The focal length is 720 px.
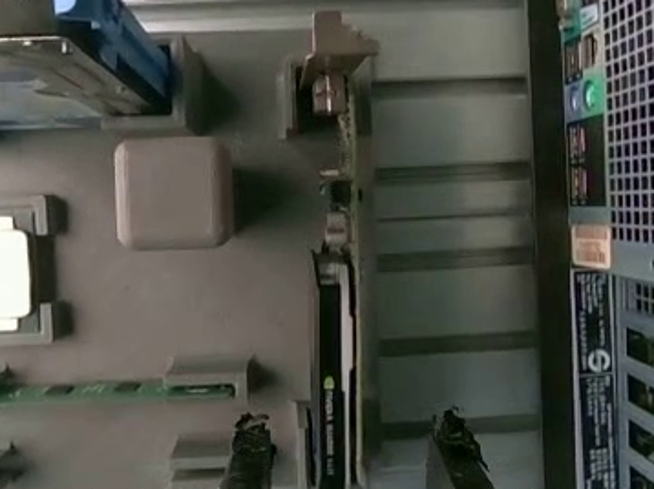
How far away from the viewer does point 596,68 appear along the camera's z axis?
28.1 cm

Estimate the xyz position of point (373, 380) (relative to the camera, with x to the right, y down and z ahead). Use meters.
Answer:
(0.021, 0.063, 0.333)

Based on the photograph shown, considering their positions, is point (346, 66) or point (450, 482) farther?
point (346, 66)

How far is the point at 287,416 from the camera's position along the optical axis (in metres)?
0.330

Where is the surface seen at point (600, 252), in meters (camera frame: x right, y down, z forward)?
(0.109, 0.003, 0.289)

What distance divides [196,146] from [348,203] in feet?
0.260

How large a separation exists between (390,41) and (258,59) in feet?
0.200

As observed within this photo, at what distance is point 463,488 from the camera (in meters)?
0.120

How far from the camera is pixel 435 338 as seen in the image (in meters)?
0.336

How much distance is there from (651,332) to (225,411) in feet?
0.603

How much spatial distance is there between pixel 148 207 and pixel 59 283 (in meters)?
0.160

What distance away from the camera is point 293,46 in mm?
323

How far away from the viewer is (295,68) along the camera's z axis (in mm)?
285

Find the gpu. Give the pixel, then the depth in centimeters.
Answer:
[333,371], 25.3 centimeters

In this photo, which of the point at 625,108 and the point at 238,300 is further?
the point at 238,300

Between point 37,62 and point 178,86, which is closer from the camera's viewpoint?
point 37,62

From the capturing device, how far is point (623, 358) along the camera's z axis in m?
0.315

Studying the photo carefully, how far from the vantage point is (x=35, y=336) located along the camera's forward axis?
31.1cm
